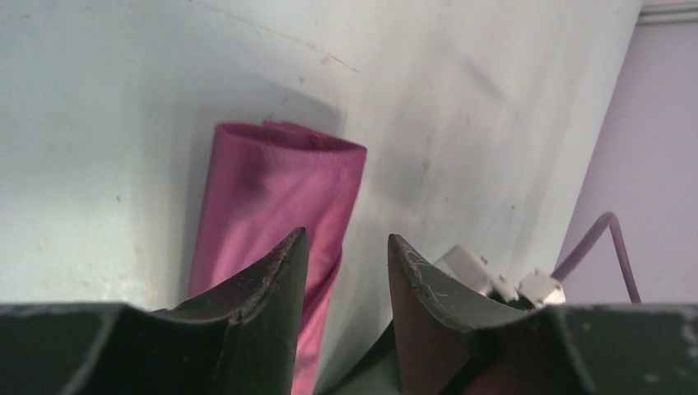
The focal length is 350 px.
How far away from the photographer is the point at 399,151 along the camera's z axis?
0.27 m

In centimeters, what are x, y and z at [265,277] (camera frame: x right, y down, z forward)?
(-2.3, 2.1, 9.4)

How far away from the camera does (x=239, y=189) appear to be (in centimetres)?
15.8

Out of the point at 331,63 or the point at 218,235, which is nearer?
the point at 218,235

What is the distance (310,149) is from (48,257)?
0.12 meters

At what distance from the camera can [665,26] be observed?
2.306ft

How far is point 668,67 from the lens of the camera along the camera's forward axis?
69.4cm

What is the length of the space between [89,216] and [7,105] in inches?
1.78

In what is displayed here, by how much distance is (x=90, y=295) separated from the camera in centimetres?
14.6

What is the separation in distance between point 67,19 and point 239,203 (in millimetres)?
88

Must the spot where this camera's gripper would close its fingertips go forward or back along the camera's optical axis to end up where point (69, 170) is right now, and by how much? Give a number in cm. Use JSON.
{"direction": "back", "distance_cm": 1.9}

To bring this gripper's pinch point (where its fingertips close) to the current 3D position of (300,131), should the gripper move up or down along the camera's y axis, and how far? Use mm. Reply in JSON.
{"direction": "up", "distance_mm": 53}

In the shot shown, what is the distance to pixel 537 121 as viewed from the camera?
1.509 feet

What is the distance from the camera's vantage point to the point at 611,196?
735 millimetres

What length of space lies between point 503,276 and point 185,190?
19.18 inches

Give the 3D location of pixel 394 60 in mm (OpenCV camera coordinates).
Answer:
(30, -93, 238)

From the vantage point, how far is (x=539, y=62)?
0.41 m

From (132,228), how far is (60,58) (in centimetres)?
6.9

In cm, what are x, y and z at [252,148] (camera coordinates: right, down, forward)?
(-4.3, -2.2, 15.5)

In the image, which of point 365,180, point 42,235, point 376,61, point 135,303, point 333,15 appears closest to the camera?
point 42,235

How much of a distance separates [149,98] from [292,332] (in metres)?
0.11

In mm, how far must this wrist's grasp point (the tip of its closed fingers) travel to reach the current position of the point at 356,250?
116

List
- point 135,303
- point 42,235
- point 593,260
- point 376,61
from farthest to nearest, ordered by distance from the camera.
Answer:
point 593,260, point 376,61, point 135,303, point 42,235

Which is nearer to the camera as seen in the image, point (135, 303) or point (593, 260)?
point (135, 303)

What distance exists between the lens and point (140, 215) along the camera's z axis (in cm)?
15.2

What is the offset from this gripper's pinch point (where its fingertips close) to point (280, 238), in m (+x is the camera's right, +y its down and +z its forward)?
(-0.035, 0.002, 0.032)

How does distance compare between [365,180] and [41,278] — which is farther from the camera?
[365,180]
